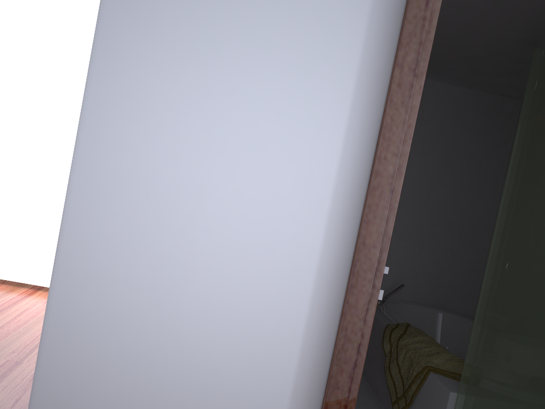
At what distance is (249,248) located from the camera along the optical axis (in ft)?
3.96

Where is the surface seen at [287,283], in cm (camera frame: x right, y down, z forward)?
(4, 20, 122)

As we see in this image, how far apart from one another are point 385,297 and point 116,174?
3054 mm

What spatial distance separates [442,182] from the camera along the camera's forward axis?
13.0 ft

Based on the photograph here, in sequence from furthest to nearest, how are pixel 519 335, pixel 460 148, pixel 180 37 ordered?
pixel 460 148
pixel 519 335
pixel 180 37

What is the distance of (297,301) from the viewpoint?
48.3 inches

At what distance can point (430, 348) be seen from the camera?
266 cm

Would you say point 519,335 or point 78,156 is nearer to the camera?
point 78,156

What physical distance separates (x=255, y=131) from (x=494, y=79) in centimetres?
298

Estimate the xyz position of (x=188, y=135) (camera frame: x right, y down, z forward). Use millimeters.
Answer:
(-210, -173, 1177)

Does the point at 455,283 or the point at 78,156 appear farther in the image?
the point at 455,283

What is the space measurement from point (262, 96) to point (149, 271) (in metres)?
0.52

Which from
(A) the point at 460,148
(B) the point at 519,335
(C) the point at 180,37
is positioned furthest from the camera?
(A) the point at 460,148

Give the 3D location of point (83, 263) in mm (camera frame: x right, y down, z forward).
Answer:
(-471, 147, 1178)

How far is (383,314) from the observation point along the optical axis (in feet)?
11.4

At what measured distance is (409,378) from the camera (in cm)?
258

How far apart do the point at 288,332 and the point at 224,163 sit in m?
0.47

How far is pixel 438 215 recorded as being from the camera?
3.98 meters

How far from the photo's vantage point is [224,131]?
3.88 feet

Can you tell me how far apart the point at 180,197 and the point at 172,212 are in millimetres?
42

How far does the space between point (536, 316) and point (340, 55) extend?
1.33m

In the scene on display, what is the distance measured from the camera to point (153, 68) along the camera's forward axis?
3.81 feet

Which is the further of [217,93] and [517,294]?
[517,294]
